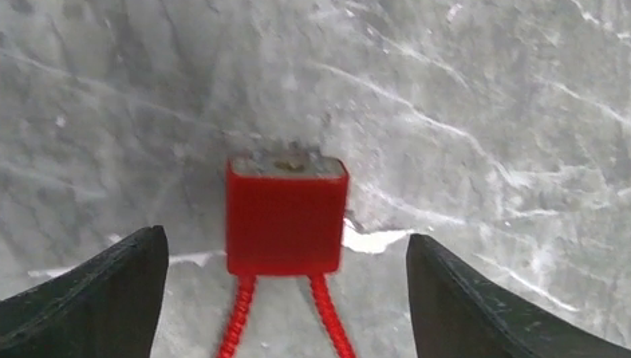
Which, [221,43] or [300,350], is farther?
[300,350]

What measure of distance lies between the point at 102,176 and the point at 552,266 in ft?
0.521

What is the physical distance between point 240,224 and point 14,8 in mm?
80

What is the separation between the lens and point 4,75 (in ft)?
0.488

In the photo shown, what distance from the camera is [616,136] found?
20.6 centimetres

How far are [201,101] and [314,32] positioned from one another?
3.8cm

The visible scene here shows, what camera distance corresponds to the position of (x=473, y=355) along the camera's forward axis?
90 mm

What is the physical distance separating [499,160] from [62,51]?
0.138m

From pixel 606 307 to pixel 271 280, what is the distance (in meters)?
0.135

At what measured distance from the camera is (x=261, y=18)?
0.163 meters

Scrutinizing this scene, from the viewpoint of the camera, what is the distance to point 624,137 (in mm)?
207

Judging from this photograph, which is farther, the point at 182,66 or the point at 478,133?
the point at 478,133

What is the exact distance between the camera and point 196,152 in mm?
167

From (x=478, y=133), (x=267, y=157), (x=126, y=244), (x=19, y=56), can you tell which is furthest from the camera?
(x=478, y=133)

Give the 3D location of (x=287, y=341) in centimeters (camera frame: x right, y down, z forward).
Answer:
(-0.9, 5.3, 19.0)

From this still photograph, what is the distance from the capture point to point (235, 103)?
0.167 m

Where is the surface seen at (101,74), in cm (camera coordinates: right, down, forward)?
(-5.8, -2.8, 15.5)

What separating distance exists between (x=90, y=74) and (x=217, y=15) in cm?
3.8

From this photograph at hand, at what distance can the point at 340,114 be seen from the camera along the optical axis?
0.578 feet

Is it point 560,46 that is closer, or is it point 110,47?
point 110,47

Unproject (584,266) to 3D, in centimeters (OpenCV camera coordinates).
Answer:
(10.1, 3.3, 21.7)

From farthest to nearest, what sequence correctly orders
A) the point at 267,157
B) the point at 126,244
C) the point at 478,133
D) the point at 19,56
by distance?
the point at 478,133 > the point at 267,157 > the point at 19,56 > the point at 126,244

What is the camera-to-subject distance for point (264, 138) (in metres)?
0.172
